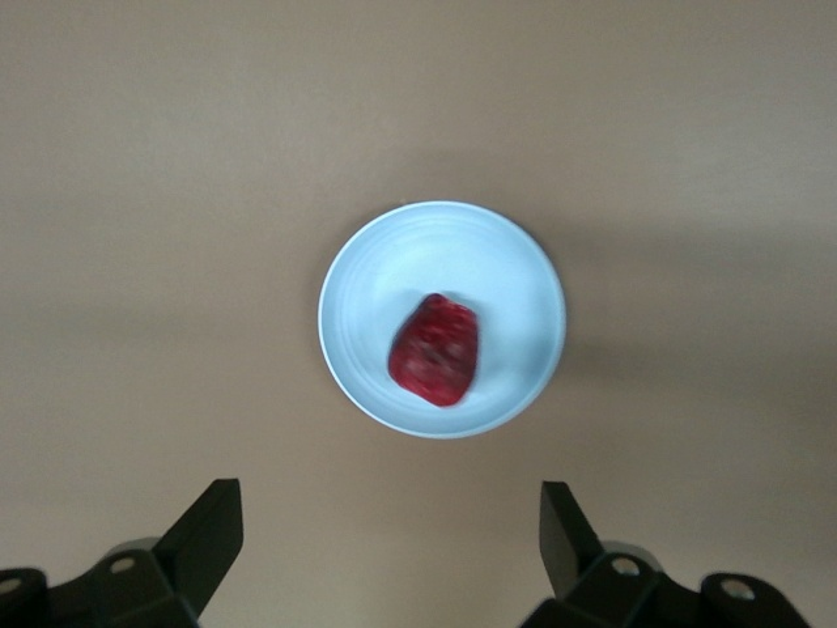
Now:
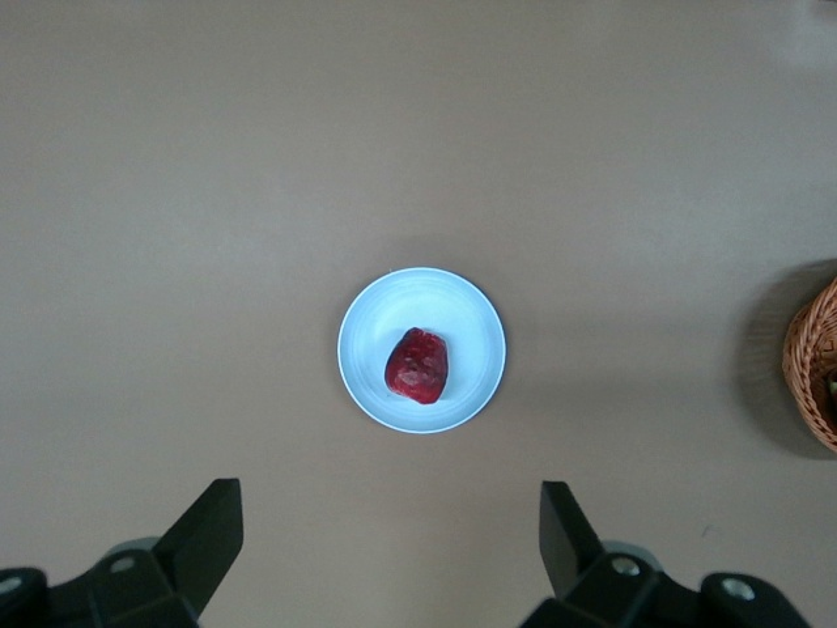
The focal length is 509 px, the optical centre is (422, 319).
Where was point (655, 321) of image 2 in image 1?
[783, 301]
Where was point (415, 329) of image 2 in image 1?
[436, 296]
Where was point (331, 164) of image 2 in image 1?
[320, 23]
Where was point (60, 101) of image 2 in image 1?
out of view
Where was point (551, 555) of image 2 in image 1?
on the gripper
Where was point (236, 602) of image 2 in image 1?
hidden
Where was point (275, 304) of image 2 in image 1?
[232, 239]
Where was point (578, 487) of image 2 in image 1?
[636, 511]
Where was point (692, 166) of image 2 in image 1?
out of view
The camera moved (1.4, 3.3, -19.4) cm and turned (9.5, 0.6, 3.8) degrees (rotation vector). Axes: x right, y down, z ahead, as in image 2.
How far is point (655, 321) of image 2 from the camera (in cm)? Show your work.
In image 1: (783, 301)
Lens distortion: small
With the camera's turn undone = (783, 301) rotated by (-9.5, -0.6, -3.8) degrees = (777, 362)
Shift in x = 777 − 655 = 122 px
Pixels from centre = 777 − 422 = 355 px
Depth = (focal length × move right − pixels from centre × move ahead) ÷ shift = (509 × 1.4 − 355 × (-19.4)) ÷ 122 = (712.6 − (-6887)) ÷ 122 = 7599.6 ÷ 122 = 62.3 cm
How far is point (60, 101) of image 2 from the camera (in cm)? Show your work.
In image 1: out of view, so can't triangulate
Estimated depth ≈ 60.6 cm
